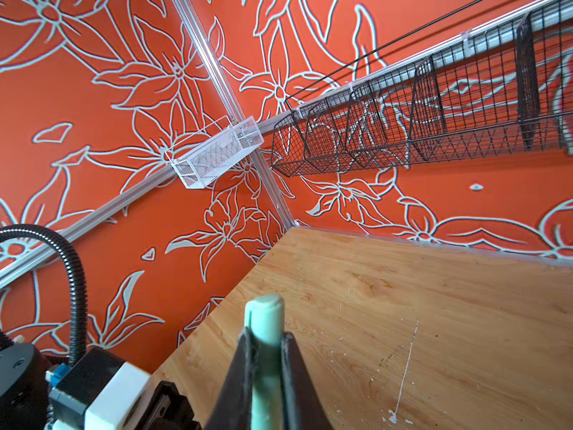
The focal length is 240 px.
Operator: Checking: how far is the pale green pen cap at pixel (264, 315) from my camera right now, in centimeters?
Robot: 8.7cm.
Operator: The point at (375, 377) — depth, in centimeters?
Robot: 44.0cm.
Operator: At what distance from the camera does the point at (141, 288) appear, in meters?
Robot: 0.676m.
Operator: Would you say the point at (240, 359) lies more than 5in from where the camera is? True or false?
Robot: False.
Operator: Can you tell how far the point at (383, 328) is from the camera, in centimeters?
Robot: 50.2cm.
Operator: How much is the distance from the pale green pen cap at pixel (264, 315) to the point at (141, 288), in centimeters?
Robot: 74.2cm.
